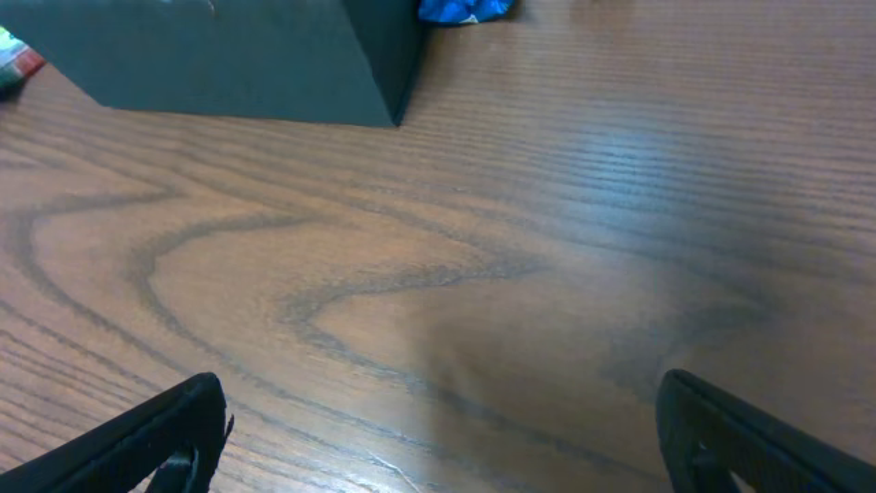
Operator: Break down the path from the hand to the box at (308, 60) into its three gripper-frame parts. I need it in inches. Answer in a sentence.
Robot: The move that takes the tool tip to the box at (308, 60), in its own frame, is 2.2 inches to the left, 2.5 inches up and 5.5 inches forward.
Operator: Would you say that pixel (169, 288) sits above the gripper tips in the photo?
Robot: Yes.
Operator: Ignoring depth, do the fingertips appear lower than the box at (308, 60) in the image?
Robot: Yes.
